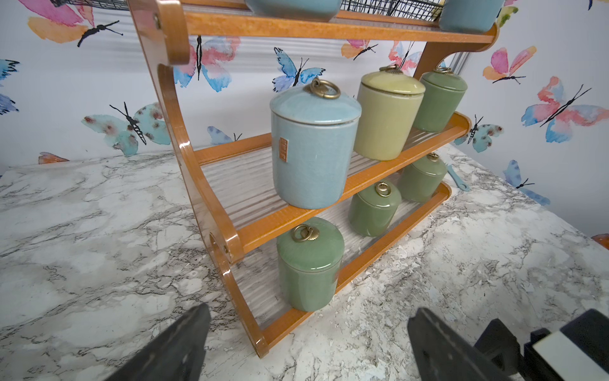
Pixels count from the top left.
Is the sage canister near x=390, y=96 on the left or right of the gripper as seen in the photo?
Answer:
right
Work out how much the end effector should move sideways and vertically to point at the blue-grey canister near x=314, y=115.
Answer:
right: 5 millimetres, up: 65 millimetres
Moving forward 40 millimetres along where it's aimed, does the hand stay short of the blue-grey canister near x=314, y=115?
Answer:
yes
How far in the gripper's pointing direction does the sage canister near x=390, y=96 lie beyond the fingertips?
Answer:
201 millimetres
How far above or below the gripper's pointing line is the sage canister near x=390, y=96 in the wrist camera image?
Answer:
up: 71 millimetres
